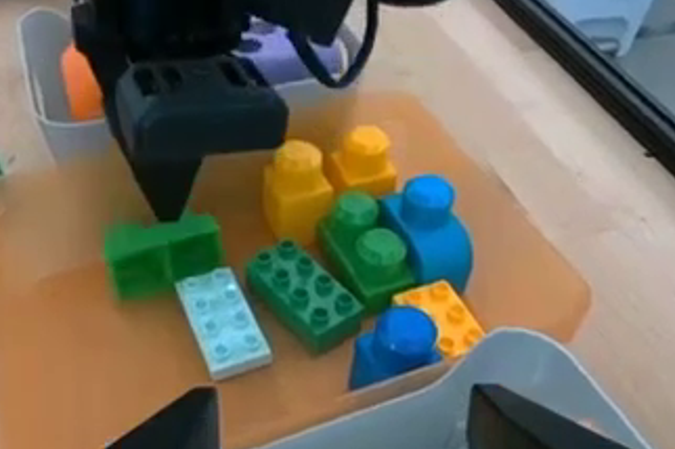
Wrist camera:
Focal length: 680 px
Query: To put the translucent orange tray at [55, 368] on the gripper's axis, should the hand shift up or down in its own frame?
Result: Go down.
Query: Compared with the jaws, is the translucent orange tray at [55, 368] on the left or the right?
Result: For the translucent orange tray at [55, 368], it's left.
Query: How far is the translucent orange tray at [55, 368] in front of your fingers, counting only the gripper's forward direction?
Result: Roughly 8.5in ahead of the tips.
